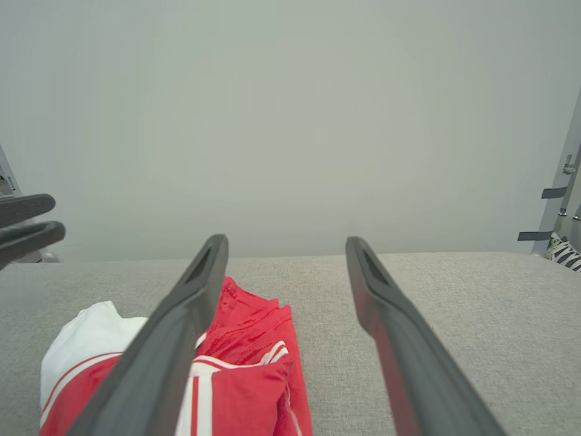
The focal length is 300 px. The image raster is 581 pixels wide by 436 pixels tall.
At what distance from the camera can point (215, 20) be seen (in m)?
0.498

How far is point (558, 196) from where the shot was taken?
58.0 cm

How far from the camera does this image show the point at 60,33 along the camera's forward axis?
524 mm

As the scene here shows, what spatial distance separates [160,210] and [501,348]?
646 mm

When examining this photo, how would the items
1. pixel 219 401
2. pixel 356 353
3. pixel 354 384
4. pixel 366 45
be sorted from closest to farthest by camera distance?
pixel 219 401, pixel 354 384, pixel 356 353, pixel 366 45

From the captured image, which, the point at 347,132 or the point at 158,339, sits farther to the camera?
the point at 347,132

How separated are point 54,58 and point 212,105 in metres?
0.333

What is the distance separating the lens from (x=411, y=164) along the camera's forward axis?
22.66 inches

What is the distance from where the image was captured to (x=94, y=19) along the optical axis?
51.0 cm

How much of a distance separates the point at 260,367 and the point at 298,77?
18.97 inches

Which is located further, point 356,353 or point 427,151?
point 427,151

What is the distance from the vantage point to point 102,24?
1.685ft

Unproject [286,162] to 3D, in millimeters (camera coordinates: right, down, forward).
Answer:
(-8, -111, 594)

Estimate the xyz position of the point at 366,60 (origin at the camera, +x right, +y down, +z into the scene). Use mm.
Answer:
(128, -267, 506)

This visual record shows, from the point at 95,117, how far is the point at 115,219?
0.781 feet

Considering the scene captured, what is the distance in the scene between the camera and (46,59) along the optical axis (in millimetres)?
547

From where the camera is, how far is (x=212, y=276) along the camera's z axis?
9.1 cm

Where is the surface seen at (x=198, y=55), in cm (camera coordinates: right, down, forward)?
(-16.6, -29.4, 52.3)

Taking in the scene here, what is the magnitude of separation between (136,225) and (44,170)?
0.807 ft

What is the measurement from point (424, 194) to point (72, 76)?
2.427 ft

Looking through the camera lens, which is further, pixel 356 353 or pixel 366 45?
pixel 366 45

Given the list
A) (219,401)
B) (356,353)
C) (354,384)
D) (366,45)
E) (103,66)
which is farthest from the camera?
(103,66)

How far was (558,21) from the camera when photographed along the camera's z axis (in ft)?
1.505
